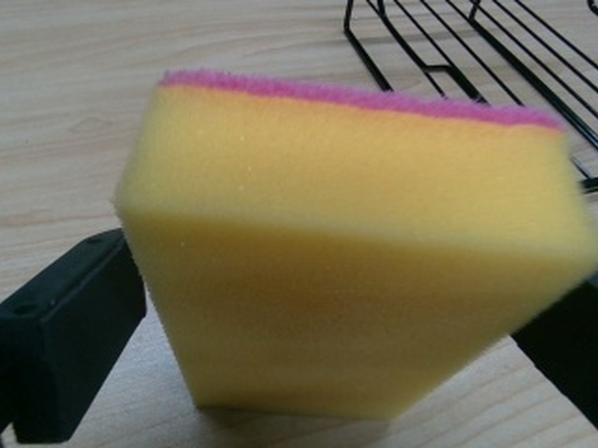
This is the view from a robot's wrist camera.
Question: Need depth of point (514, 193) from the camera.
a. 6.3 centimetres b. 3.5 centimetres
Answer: a.

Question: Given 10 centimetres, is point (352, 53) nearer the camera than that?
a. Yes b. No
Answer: b.

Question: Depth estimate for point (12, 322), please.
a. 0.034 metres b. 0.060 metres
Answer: b.

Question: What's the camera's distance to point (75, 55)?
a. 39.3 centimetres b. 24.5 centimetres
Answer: b.

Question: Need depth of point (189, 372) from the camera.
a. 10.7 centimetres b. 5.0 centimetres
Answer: a.

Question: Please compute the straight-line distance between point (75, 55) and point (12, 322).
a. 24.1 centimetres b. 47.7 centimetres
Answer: a.

